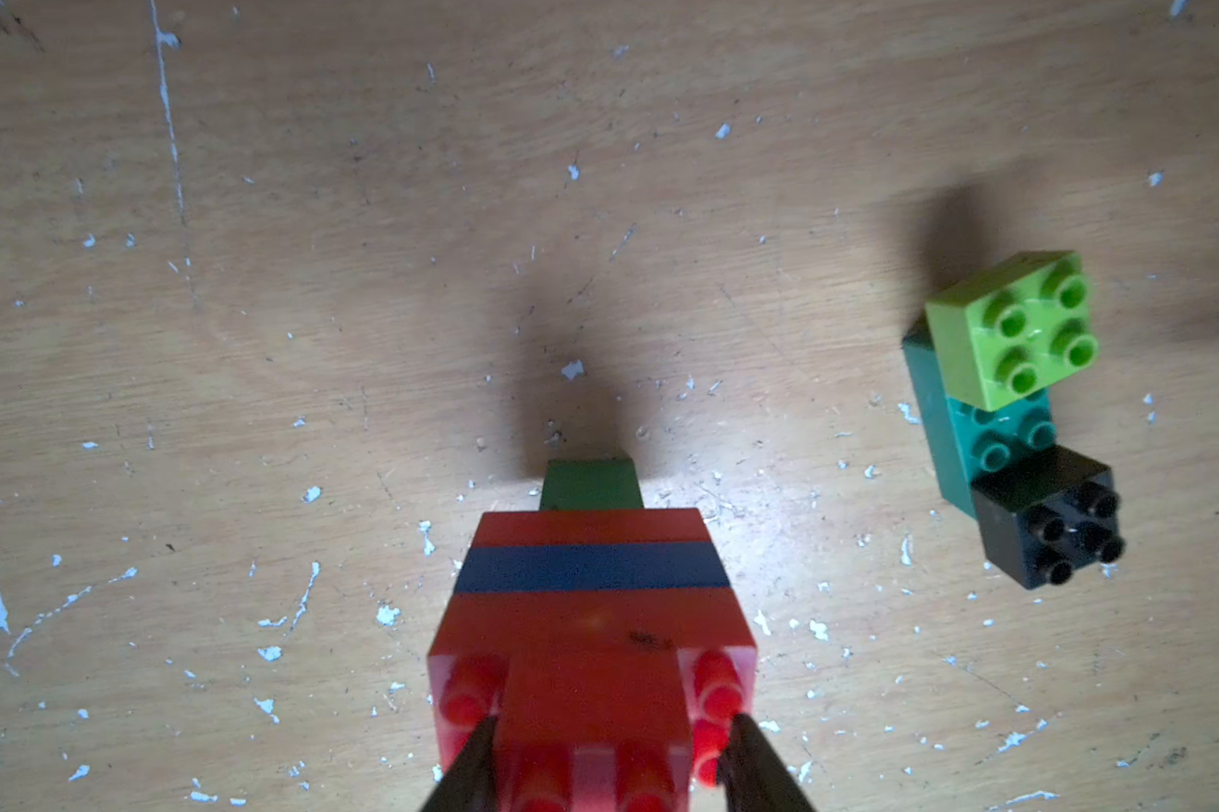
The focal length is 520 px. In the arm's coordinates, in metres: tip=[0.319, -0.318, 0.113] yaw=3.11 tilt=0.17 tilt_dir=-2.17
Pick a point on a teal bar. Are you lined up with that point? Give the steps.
Teal bar: at (1001, 434)
Spot straight below the gripper: (604, 740)
Error right in the picture ≈ 0.139 m
Error up in the picture ≈ 0.027 m
Picture right, in the arm's axes = (cos(yaw), sin(yaw)) = (cos(3.11), sin(3.11)) = (-1.000, 0.032)
Picture up, in the arm's axes = (-sin(yaw), cos(yaw)) = (-0.032, -1.000)
Move = error right × picture right + error up × picture up = 0.139 × (-1.000, 0.032) + 0.027 × (-0.032, -1.000) = (-0.140, -0.023) m
Goal = tip + move = (0.319, -0.318) + (-0.140, -0.023) = (0.179, -0.341) m
Length of the move = √((-0.140)² + (-0.023)²) = 0.142 m
Lined up (within 0.02 m)? 0.142 ≥ 0.02, so no
